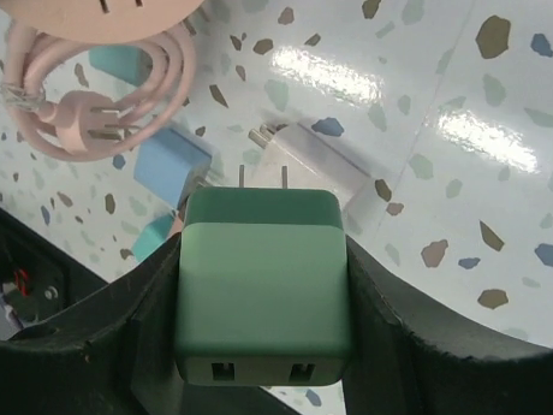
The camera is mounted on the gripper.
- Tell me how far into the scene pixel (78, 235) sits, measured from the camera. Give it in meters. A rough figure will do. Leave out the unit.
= 0.44
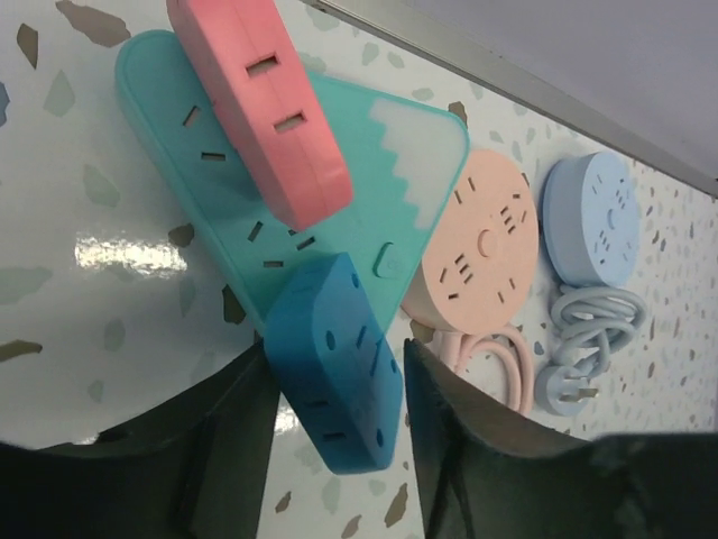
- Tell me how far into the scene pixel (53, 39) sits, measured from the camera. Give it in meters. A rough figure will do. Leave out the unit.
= 0.14
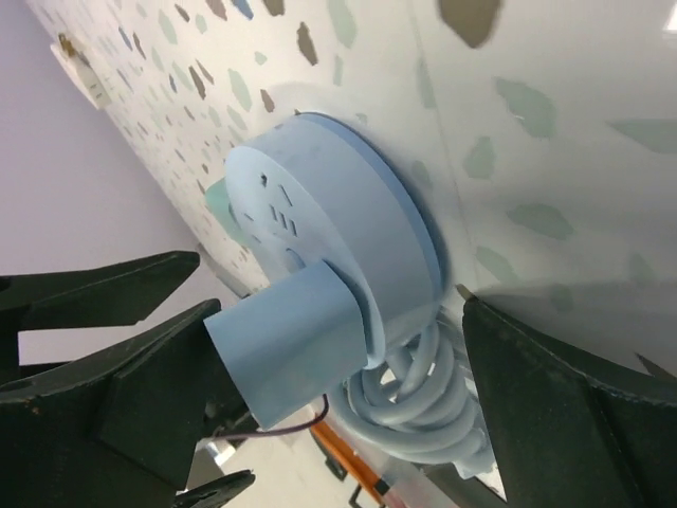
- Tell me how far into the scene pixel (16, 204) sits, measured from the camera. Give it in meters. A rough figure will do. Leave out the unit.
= 0.57
